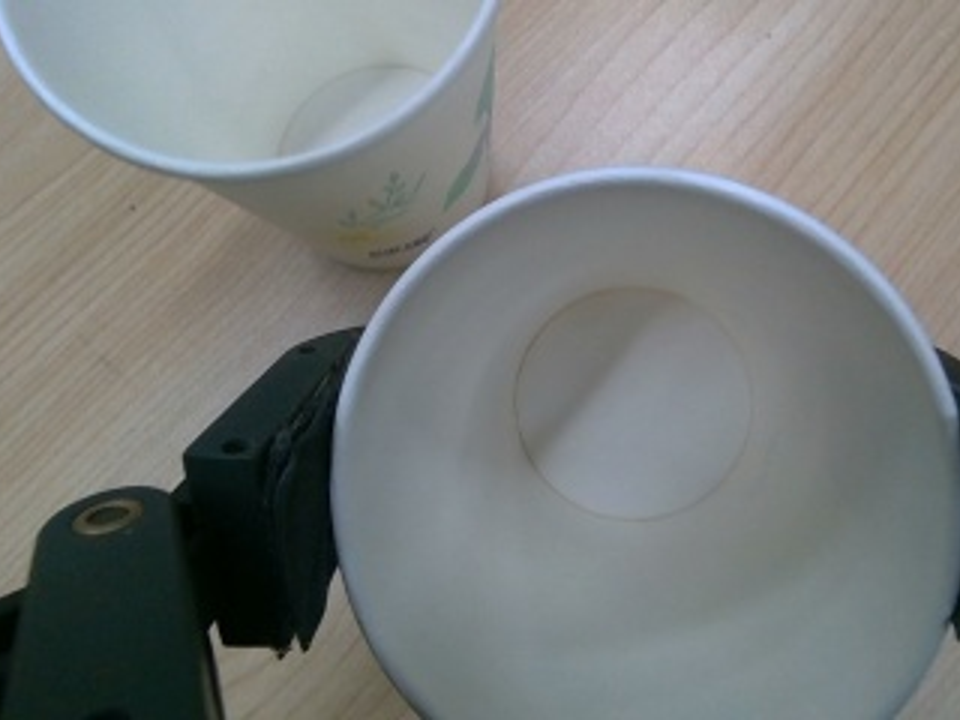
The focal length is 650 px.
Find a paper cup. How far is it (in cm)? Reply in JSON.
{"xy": [652, 451], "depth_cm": 13.1}
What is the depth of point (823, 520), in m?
0.090
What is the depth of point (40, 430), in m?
0.156
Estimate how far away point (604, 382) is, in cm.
13.2
